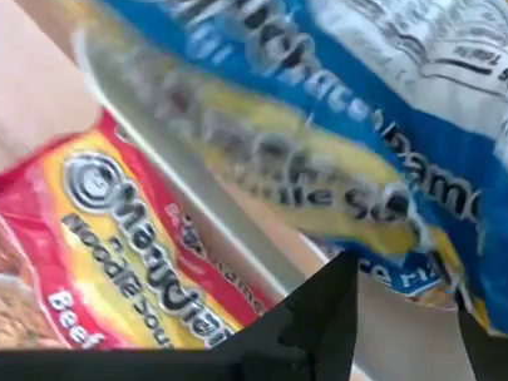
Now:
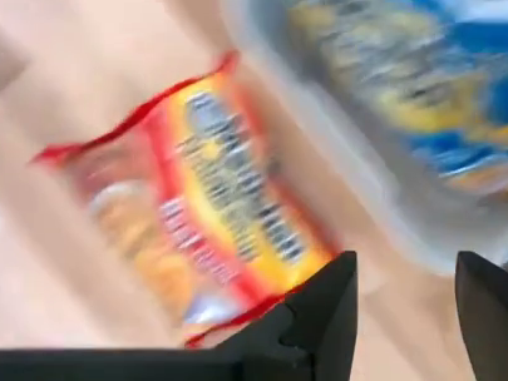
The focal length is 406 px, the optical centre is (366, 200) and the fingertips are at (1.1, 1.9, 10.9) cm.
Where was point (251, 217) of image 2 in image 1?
[167, 308]
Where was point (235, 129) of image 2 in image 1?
[131, 199]
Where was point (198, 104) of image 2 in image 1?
[81, 166]
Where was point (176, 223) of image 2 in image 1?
[69, 321]
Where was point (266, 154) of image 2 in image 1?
[177, 231]
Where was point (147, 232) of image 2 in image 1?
[32, 334]
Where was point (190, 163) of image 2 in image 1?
[80, 243]
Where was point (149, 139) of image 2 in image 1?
[24, 213]
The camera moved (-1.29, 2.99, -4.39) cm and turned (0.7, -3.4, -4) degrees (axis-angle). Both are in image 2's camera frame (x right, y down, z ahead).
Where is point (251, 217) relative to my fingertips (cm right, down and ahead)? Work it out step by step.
Match in image 1: (167, 308)
Lens distortion: small
Without the rotation = (167, 308) rotated by (-0.7, 3.4, 4) degrees = (189, 297)
Shift in y = 297 − 217 = 80 px
Pixels from centre = 297 − 200 = 97 px
Depth = (focal length × move down − pixels from centre × move ahead) ÷ shift = (406 × 2.99 − 97 × (-4.39)) ÷ 80 = (1213.94 − (-425.83)) ÷ 80 = 1639.77 ÷ 80 = 20.5 cm
Right of the camera = (x − centre x) × depth ÷ focal length = (251 − 366) × 20.5 ÷ 406 = -5.8 cm
Down from the camera = (y − centre y) × depth ÷ focal length = (217 − 200) × 20.5 ÷ 406 = 0.9 cm
Offset = (right, down, depth) − fingertips = (-5.8, 0.9, 20.5) − (1.1, 1.9, 10.9) = (-6.9, -1.0, 9.6) cm
Between the fingers? no
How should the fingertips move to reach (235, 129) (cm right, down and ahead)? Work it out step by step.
Match in image 1: (131, 199)
Lens distortion: small
Without the rotation = (131, 199) rotated by (-0.7, 3.4, 4) degrees = (163, 189)
Shift in x = 163 − 235 = -72 px
Pixels from centre = 163 − 366 = -203 px
Depth = (focal length × move right − pixels from centre × move ahead) ÷ shift = (406 × (-1.29) − (-203) × (-4.39)) ÷ (-72) = (-523.74 − 891.17) ÷ (-72) = -1414.91 ÷ (-72) = 19.7 cm
Right of the camera = (x − centre x) × depth ÷ focal length = (235 − 366) × 19.7 ÷ 406 = -6.4 cm
Down from the camera = (y − centre y) × depth ÷ focal length = (129 − 200) × 19.7 ÷ 406 = -3.4 cm
Offset = (right, down, depth) − fingertips = (-6.4, -3.4, 19.7) − (1.1, 1.9, 10.9) = (-7.5, -5.3, 8.8) cm
Between the fingers? no
